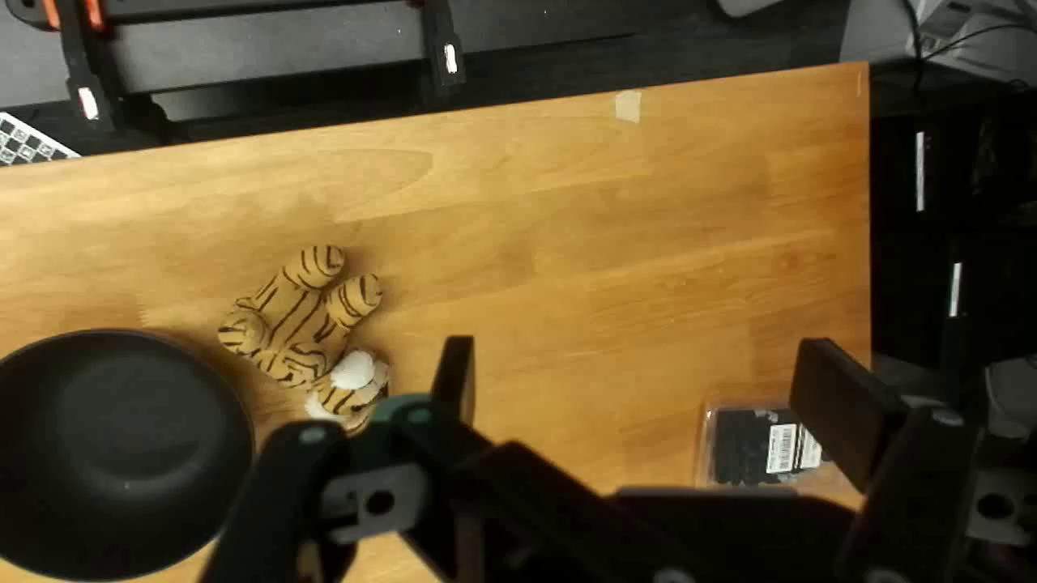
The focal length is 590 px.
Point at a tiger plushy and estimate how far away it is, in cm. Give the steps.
Pixel: (286, 329)
Edges: (265, 284), (387, 379)
Size in pixels = √((387 − 265)² + (379 − 284)²) = 155 px
True size ≈ 10.6 cm
Distance from the camera = focal length × true size ÷ size in pixels = 590 × 10.6 ÷ 155 = 40.3 cm
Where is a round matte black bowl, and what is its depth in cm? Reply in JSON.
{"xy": [127, 427], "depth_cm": 43.4}
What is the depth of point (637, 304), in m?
0.53
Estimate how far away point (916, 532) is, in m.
0.08
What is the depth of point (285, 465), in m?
0.10
